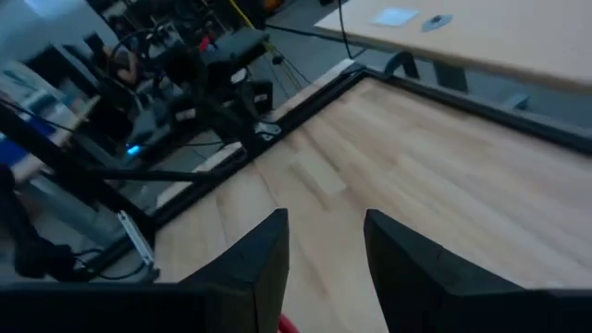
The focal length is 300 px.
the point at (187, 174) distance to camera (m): 0.776
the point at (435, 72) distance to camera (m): 0.673
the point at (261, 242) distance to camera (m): 0.077
